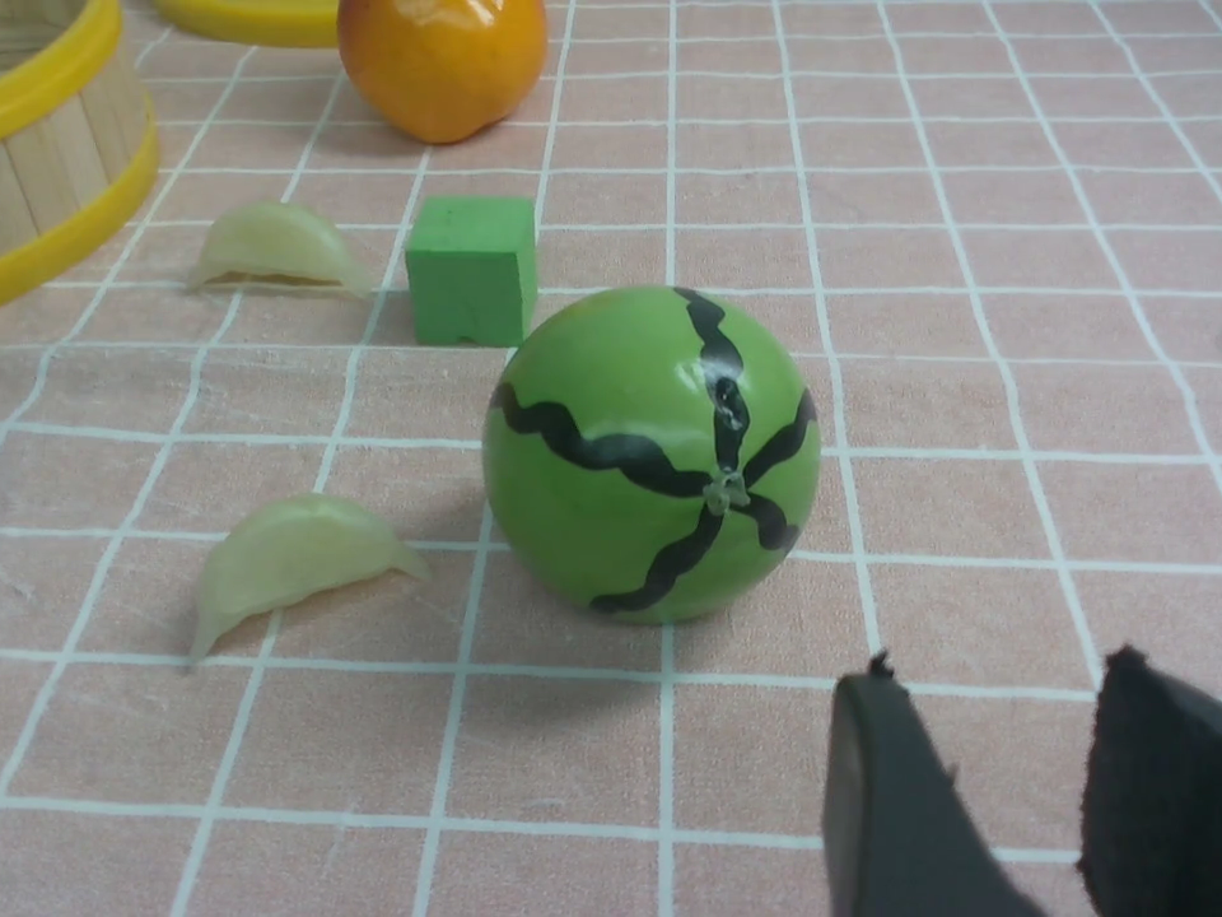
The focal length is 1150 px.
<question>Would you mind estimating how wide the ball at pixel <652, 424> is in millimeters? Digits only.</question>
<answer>73</answer>
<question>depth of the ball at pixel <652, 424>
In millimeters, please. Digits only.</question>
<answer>228</answer>
